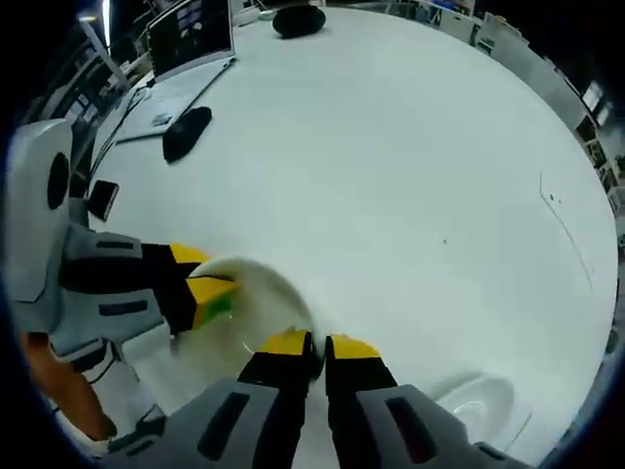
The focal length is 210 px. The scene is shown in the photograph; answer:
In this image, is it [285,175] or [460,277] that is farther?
[285,175]

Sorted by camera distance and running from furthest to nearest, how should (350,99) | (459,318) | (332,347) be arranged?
(350,99) > (459,318) > (332,347)

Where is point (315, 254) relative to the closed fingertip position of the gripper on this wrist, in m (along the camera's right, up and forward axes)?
(-0.012, 0.040, 0.046)

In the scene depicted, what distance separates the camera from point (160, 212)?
0.687 feet

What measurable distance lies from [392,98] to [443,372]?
32.5 centimetres

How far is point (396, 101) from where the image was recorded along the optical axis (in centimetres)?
22.0

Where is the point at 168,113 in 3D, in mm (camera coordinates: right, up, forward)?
(-283, 232, 264)

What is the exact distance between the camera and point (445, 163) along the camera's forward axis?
0.609 feet

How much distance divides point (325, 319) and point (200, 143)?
272 mm

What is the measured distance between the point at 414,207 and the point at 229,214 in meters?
0.18

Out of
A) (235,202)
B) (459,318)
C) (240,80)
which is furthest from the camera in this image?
(240,80)

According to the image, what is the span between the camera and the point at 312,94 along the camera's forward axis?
0.778ft

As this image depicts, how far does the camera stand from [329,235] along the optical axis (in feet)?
0.58

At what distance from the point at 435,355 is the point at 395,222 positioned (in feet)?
0.41

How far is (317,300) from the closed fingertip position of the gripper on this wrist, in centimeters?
3.6

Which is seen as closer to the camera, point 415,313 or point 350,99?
point 415,313

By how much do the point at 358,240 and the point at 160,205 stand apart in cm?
24.9

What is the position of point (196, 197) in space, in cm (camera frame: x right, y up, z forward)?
(-13.9, 4.4, 20.6)

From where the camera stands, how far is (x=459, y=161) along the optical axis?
0.607 ft

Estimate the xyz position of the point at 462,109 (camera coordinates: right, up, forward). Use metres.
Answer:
(0.220, 0.191, 0.210)

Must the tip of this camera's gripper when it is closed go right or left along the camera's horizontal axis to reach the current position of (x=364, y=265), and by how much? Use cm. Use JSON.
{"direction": "right", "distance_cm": 2.8}

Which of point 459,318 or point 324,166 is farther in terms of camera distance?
point 324,166

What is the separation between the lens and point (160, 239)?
0.648 feet

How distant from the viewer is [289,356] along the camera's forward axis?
73mm

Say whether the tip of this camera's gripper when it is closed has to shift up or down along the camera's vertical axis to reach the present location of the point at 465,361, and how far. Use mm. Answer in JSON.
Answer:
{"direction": "down", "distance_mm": 61}

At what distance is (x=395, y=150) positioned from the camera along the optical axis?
0.20 meters

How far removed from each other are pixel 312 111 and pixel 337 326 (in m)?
0.24
